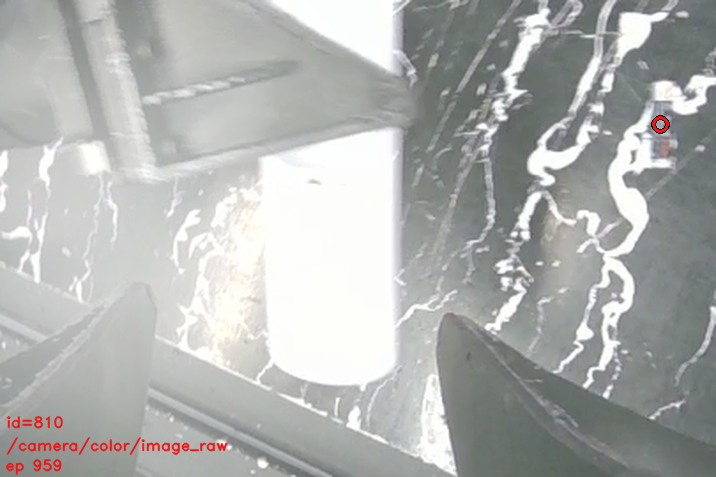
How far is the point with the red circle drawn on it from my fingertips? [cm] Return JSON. {"result_cm": 27.6}
